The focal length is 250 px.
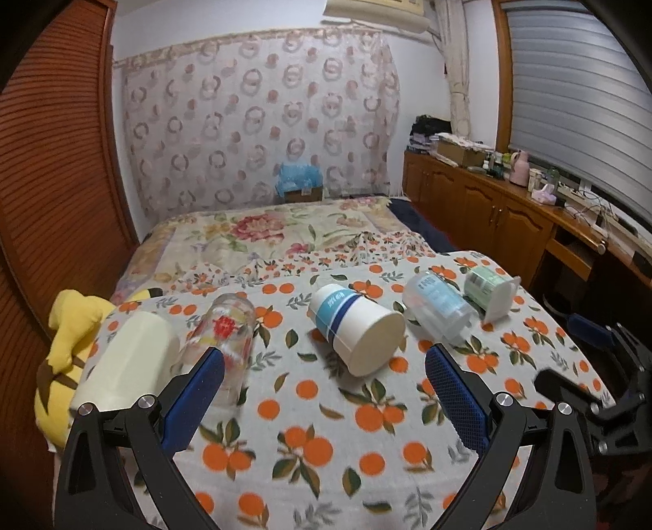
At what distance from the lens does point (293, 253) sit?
975 mm

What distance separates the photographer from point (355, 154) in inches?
76.92

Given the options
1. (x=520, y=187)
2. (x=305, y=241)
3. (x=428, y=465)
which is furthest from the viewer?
(x=520, y=187)

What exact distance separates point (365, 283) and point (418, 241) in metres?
0.753

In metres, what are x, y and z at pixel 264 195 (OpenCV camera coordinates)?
(-0.522, -0.695, 2.006)

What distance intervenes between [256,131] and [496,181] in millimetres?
1786

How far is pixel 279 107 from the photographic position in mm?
1627

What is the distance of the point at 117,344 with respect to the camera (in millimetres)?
161

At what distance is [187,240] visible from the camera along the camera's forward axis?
1.028 m

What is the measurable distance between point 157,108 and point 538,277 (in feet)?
9.293

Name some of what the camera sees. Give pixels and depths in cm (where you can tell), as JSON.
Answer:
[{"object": "yellow plush toy", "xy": [69, 338]}, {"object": "cream cup", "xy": [130, 363], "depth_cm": 15.3}, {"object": "green-labelled pot", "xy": [491, 291], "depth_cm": 26.6}, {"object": "clear glass", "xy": [221, 342]}, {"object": "blue band", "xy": [344, 316]}, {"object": "frosted cup", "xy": [438, 308], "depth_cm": 24.2}]

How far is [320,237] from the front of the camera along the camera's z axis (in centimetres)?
107.4

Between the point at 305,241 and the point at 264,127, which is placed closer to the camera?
the point at 305,241

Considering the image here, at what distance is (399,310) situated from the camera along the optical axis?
310 mm

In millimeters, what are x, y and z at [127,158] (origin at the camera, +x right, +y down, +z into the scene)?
(-1665, -999, 1427)

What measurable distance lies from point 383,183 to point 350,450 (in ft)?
7.260

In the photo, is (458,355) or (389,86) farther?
(389,86)

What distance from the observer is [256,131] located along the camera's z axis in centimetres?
169.3
